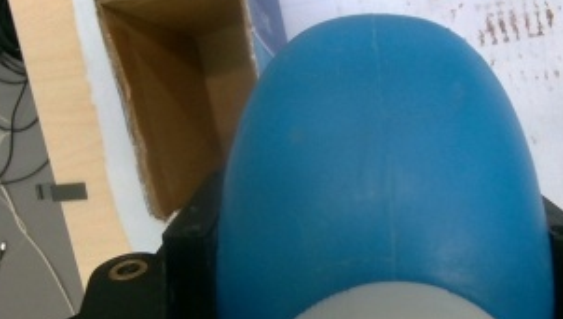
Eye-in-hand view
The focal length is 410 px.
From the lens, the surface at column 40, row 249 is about 126.9 centimetres away.
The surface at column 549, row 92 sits 37.8 centimetres from the camera.
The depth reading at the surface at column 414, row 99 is 7.2 centimetres.
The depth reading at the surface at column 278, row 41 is 36.2 centimetres.
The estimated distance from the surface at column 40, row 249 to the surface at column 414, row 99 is 143.5 centimetres.
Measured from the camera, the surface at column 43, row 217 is 125.2 centimetres away.
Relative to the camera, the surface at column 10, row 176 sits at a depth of 125.2 centimetres.
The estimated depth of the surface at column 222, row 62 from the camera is 42.9 centimetres.
